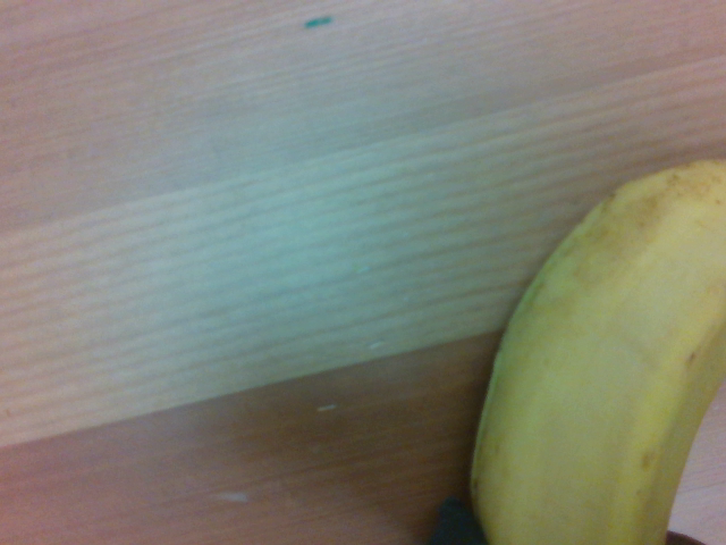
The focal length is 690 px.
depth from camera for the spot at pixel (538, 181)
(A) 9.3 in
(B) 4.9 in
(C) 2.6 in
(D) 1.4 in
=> (B)
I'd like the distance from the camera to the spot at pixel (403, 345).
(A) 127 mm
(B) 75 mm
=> (A)
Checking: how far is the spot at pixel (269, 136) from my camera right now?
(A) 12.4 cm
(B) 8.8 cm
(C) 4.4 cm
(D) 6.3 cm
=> (A)
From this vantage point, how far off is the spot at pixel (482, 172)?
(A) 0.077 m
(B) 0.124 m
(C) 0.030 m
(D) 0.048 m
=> (B)
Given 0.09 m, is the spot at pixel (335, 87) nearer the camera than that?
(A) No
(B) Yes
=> (A)
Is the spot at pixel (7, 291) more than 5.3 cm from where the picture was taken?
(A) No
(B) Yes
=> (B)
